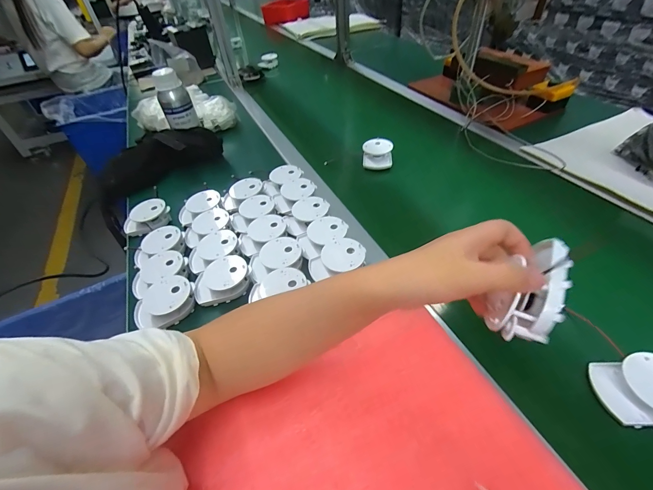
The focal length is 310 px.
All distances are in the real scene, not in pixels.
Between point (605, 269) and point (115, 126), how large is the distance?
6.429 feet

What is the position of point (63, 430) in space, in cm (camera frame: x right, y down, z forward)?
(-15.3, 10.8, 18.2)

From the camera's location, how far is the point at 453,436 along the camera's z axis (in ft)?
0.968

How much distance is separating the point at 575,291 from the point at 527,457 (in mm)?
626

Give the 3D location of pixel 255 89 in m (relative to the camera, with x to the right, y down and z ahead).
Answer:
(-0.283, -0.620, 1.245)

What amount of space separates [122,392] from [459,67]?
95.7 centimetres

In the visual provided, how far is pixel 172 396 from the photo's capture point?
0.249m

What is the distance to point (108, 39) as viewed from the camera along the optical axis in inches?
82.19

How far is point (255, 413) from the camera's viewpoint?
329mm

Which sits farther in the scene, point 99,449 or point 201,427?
point 201,427

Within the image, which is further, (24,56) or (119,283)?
(24,56)

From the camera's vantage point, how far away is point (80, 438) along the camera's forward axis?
18.8cm

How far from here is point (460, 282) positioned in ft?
0.752

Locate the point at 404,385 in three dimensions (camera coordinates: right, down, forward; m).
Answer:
(0.084, 0.150, 0.335)

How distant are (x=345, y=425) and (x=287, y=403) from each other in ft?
0.211

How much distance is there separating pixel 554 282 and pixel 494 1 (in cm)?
72.7

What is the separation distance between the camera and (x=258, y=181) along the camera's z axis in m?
0.604

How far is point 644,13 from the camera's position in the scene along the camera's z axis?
4.738 ft

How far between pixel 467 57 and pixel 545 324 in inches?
31.89

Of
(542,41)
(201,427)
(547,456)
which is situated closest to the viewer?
(547,456)

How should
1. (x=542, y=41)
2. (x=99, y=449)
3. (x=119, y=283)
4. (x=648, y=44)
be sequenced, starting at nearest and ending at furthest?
(x=99, y=449) < (x=119, y=283) < (x=648, y=44) < (x=542, y=41)

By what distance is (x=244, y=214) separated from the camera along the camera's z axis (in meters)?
0.555

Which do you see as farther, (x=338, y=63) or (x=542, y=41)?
(x=542, y=41)
